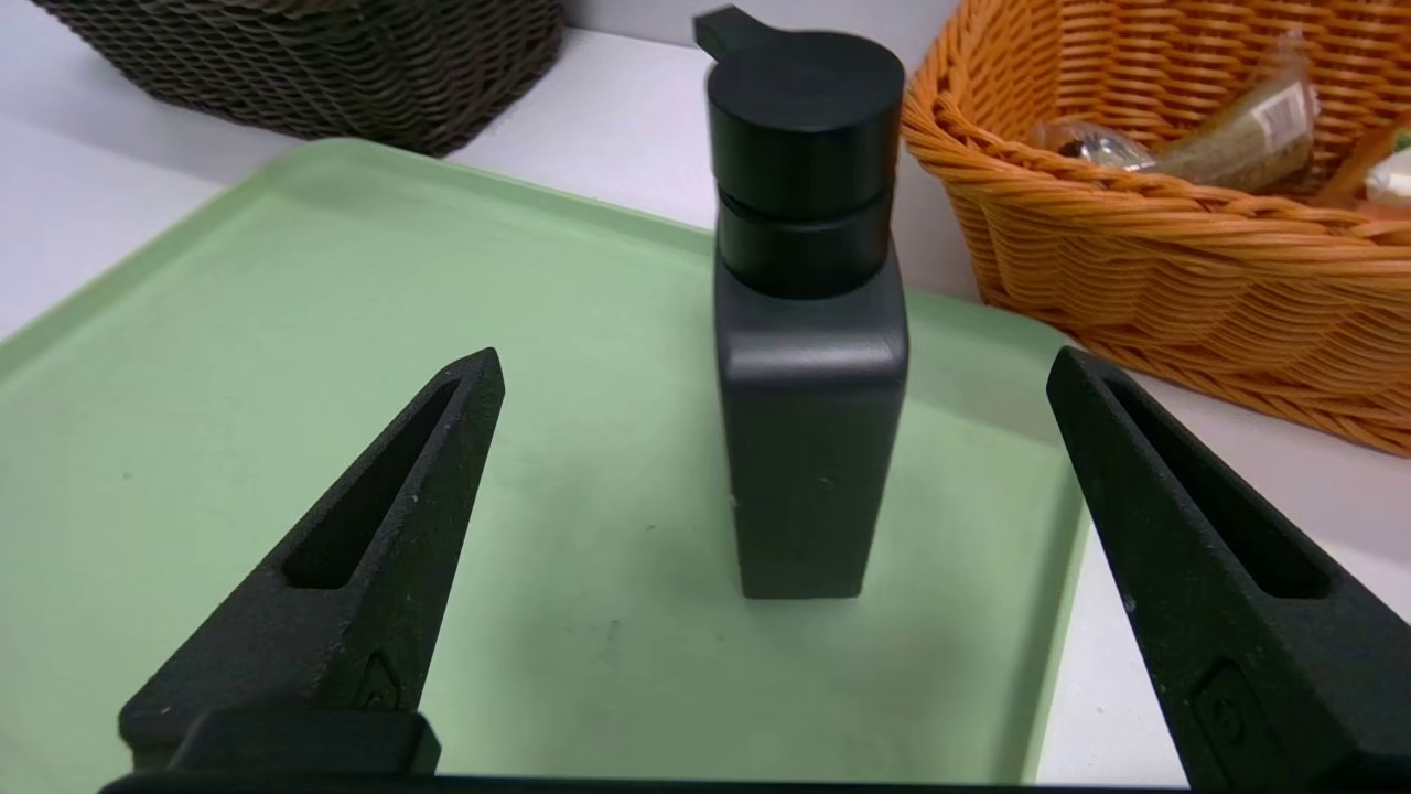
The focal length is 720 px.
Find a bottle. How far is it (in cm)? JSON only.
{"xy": [800, 86], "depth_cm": 10.9}
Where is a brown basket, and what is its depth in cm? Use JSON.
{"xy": [1237, 290], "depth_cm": 18.7}
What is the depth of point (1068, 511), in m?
0.213
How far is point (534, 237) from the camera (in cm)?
31.2
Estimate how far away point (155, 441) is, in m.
0.253
